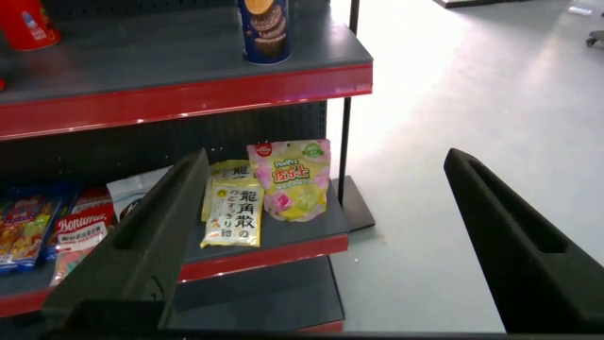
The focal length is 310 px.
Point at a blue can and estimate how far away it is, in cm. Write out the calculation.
Pixel: (264, 27)
Opposite edges: (243, 32), (288, 31)
Span in pixels = √((288 − 243)² + (32 − 31)²) = 45 px
True span ≈ 5.6 cm
Depth = focal length × true span / span in pixels = 310 × 5.6 / 45 = 38.6 cm
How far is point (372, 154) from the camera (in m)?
1.722
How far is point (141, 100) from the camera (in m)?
0.379
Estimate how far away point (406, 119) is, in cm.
192.7
